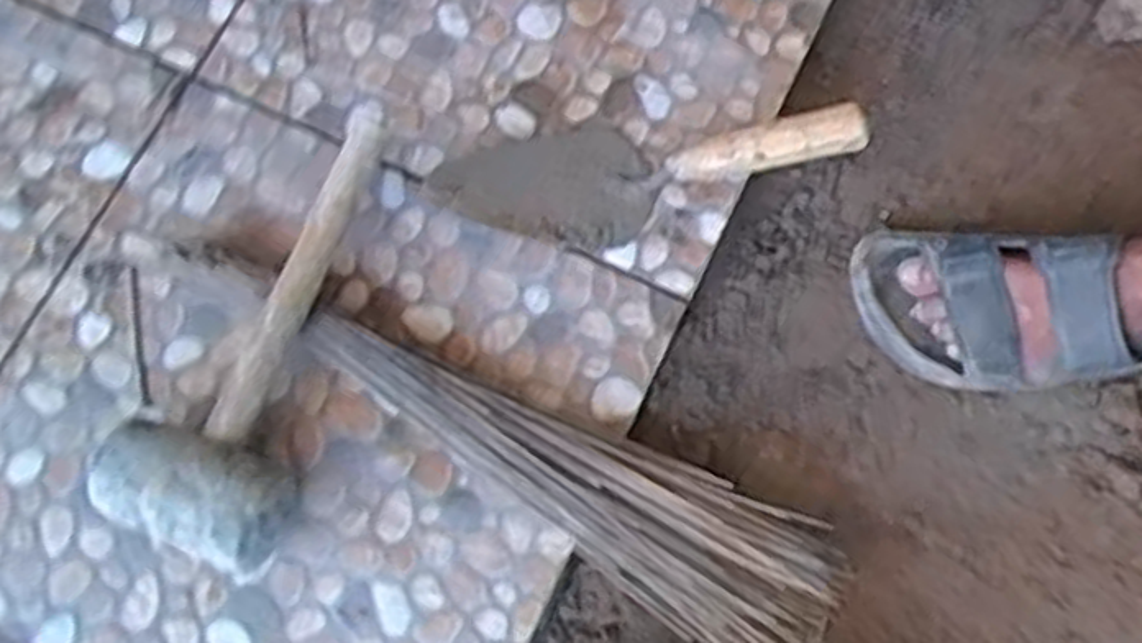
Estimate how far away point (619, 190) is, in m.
0.72
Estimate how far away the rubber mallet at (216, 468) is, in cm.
73.0
